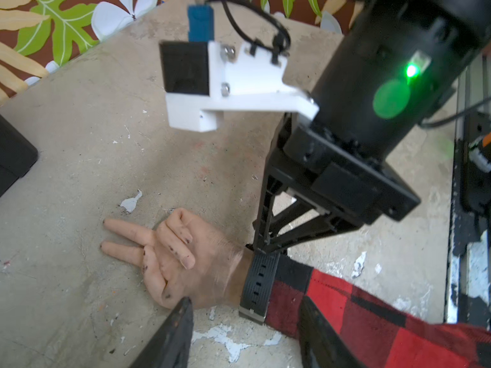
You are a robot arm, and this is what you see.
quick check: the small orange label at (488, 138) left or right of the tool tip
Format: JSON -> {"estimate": "right"}
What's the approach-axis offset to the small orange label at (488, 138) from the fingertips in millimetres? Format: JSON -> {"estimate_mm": 238}
